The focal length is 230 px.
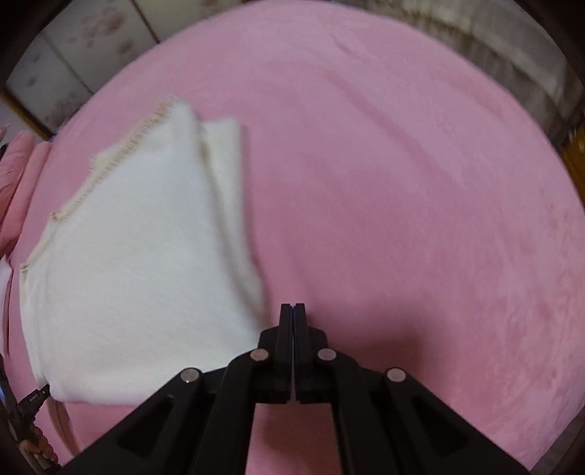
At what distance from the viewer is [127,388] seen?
0.132 m

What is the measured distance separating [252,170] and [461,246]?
16.5 cm

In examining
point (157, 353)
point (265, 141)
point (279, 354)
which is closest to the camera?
point (279, 354)

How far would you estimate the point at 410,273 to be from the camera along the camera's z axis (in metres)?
0.127

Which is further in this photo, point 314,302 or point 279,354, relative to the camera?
point 314,302

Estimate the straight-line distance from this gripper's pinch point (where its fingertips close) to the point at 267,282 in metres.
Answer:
0.026

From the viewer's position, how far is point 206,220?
6.20 inches

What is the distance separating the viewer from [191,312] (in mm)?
142

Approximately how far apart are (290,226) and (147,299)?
125 mm

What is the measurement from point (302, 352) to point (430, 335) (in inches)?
3.52

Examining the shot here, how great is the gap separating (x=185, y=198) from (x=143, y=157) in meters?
0.101

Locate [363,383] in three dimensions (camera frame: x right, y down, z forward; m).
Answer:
(0.023, 0.045, 0.063)

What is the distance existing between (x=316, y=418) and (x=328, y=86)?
29.3 cm

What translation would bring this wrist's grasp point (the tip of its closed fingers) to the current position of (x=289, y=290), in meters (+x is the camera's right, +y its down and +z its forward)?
(-0.004, -0.012, 0.006)

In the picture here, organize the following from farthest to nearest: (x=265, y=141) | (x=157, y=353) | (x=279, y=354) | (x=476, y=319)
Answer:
(x=265, y=141), (x=157, y=353), (x=476, y=319), (x=279, y=354)

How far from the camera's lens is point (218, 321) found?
0.138 m

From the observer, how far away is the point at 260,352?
81 mm

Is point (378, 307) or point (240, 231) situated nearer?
point (378, 307)

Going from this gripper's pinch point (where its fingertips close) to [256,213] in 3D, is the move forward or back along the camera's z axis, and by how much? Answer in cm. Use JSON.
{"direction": "forward", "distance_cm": 2.3}

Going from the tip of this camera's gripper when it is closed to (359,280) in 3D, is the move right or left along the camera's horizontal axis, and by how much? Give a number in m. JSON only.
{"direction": "right", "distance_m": 0.039}

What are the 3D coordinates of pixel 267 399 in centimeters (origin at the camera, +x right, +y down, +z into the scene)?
(-1.0, 5.3, 6.7)

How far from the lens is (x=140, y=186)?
0.573ft

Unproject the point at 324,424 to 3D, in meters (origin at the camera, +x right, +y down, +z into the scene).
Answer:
(0.019, 0.112, 0.111)

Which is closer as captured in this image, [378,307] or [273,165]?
[378,307]

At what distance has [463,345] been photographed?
108 mm

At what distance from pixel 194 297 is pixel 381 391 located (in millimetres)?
131

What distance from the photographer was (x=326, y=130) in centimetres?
16.4
